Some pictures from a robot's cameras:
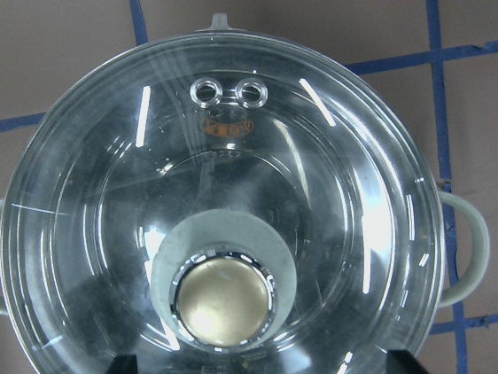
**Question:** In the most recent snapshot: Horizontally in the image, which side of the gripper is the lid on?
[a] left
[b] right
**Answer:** a

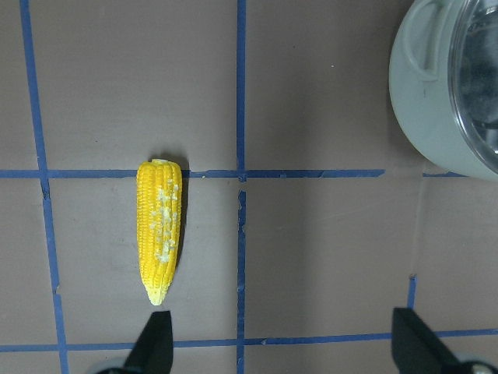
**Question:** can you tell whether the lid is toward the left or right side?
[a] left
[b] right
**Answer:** b

